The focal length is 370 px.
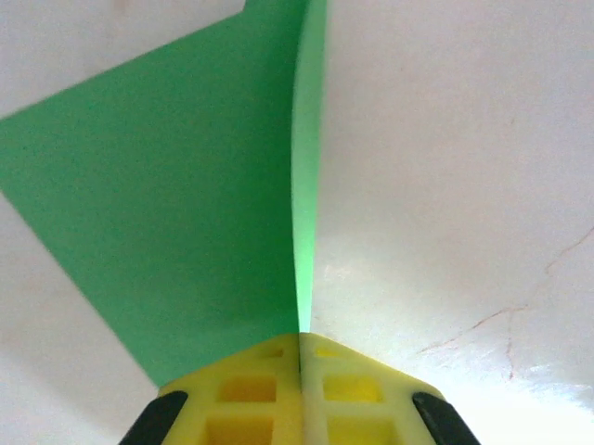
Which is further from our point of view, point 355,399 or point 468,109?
point 468,109

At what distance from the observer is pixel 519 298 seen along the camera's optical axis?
0.137 m

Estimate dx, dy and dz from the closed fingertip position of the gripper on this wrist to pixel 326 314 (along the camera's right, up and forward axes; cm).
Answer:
(1.0, 0.0, 3.8)

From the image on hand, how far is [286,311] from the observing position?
5.01 inches

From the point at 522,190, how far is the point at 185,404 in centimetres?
11.8

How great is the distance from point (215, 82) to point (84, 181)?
0.158ft

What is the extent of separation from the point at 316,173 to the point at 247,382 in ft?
0.205

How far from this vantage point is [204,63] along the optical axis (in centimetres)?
9.6

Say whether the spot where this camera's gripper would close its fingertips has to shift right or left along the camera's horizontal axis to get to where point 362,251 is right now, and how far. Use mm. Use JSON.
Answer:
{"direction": "right", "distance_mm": 21}

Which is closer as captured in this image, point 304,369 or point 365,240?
point 304,369

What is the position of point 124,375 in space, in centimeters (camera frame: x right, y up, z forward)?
(-6.3, -5.7, 13.4)

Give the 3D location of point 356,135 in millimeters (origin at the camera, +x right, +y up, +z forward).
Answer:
(18, 26, 108)

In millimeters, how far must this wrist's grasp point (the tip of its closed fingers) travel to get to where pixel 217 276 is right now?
41

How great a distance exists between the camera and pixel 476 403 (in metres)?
0.158

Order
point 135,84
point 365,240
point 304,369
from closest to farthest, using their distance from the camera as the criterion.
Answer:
point 304,369, point 135,84, point 365,240

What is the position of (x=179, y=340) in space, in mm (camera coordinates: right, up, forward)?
(-41, -42, 129)

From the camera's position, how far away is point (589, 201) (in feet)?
0.407

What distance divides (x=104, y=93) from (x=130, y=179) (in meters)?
0.024

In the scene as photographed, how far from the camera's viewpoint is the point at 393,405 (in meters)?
0.060

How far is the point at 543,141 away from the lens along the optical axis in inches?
4.49

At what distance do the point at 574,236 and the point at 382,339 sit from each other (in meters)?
0.078

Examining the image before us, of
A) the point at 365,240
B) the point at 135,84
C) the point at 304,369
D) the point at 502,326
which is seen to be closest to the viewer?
the point at 304,369

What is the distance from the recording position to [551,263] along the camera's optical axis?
5.22 inches

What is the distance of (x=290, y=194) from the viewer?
0.111 m

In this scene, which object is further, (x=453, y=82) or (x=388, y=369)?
(x=453, y=82)

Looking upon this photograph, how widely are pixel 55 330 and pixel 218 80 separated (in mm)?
101

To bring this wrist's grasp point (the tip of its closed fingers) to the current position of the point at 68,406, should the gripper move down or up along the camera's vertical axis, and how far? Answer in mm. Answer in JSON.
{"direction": "down", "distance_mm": 36}
